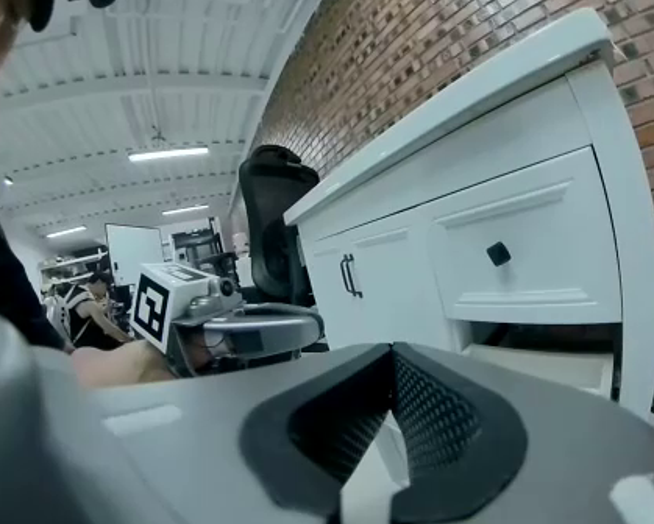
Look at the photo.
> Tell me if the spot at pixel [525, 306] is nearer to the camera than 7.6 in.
no
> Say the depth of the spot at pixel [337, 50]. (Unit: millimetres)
about 1170 mm
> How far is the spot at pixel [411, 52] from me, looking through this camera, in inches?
about 28.9 in
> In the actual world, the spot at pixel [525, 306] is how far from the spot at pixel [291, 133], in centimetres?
about 230.5 cm
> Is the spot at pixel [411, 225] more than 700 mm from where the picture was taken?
no
